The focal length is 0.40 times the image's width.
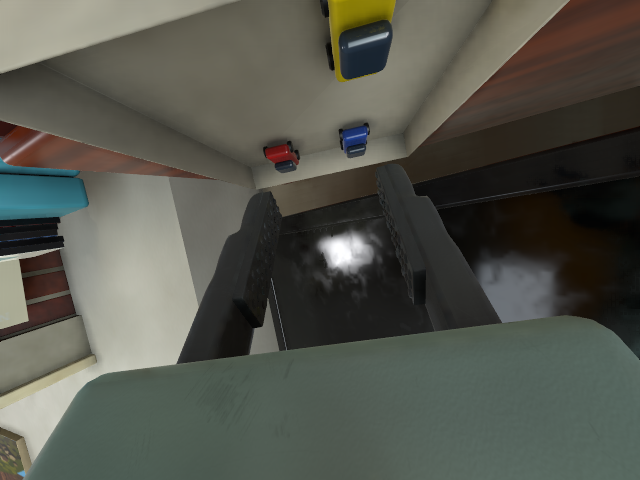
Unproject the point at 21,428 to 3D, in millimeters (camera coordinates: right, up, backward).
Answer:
(-1291, -815, -1174)

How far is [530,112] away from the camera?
16.80 inches

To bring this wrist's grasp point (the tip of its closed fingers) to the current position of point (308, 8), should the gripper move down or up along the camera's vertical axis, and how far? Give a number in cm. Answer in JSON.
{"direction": "up", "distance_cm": 8.1}

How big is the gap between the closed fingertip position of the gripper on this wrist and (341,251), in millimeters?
318

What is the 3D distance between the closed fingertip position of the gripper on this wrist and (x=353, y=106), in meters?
0.161

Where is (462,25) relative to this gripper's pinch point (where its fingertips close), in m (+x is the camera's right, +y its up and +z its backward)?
(0.084, 0.102, -0.033)

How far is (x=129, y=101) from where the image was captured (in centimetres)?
17.5

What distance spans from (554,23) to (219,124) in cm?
26.0

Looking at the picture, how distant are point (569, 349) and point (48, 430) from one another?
1.650 metres

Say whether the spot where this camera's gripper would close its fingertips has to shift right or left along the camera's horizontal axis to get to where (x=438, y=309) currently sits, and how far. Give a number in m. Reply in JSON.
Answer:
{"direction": "right", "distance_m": 0.025}

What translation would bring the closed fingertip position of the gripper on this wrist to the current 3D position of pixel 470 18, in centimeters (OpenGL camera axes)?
(8.6, 10.2, -2.8)

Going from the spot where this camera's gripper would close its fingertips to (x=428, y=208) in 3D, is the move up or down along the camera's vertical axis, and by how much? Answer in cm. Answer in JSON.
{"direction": "down", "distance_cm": 1.8}

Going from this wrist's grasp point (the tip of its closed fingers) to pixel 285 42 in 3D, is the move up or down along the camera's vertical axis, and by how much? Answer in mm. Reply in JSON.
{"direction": "up", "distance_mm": 80}

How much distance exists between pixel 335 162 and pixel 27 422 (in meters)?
1.688

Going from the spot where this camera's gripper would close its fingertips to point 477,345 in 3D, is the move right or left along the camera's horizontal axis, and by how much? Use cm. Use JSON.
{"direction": "right", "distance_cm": 1.9}

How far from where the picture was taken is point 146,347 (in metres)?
0.694

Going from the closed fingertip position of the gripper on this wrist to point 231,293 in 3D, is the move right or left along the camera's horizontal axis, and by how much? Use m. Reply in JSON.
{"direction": "left", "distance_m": 0.028}

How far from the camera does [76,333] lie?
792 mm

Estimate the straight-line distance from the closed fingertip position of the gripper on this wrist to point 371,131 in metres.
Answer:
0.252

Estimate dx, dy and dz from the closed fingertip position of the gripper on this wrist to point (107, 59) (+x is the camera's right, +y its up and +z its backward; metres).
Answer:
(-0.109, 0.062, -0.003)
